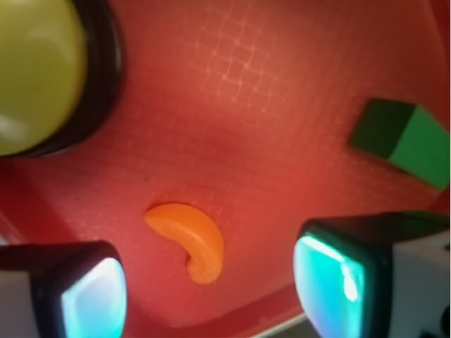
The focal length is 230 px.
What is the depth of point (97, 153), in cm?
12.6
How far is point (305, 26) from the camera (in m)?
0.121
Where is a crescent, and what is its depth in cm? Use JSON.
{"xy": [190, 239], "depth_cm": 13.6}
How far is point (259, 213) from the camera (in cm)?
15.6
